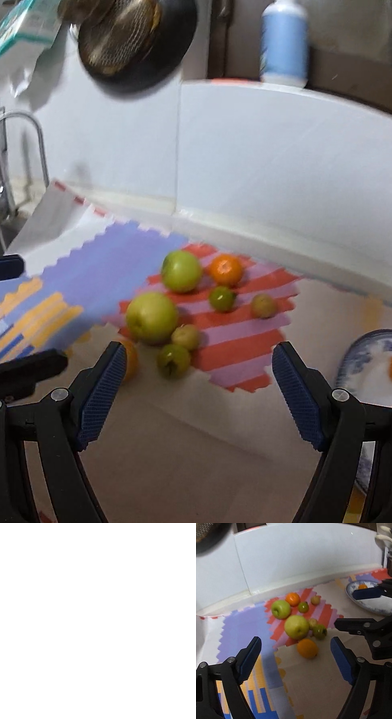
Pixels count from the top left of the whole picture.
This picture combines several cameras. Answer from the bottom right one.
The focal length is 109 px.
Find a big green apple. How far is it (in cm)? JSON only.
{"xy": [296, 627], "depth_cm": 19.8}
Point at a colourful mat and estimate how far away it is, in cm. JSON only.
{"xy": [240, 627], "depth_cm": 27.4}
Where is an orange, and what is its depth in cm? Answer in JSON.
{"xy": [307, 648], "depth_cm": 17.0}
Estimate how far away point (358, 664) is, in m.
0.065
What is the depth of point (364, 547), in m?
0.376
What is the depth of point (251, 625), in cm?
27.6
